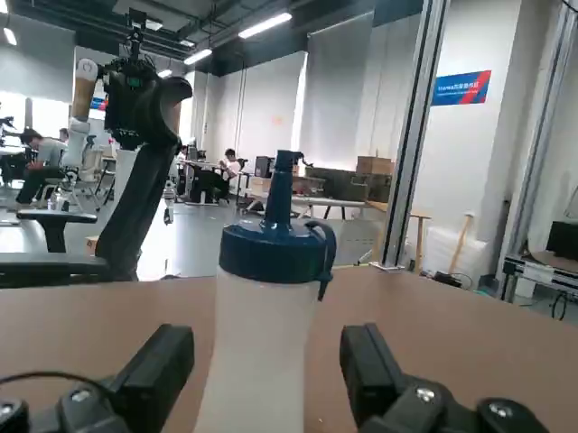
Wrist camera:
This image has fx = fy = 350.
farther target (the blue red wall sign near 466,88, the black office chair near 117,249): the blue red wall sign
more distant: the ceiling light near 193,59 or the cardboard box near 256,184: the ceiling light
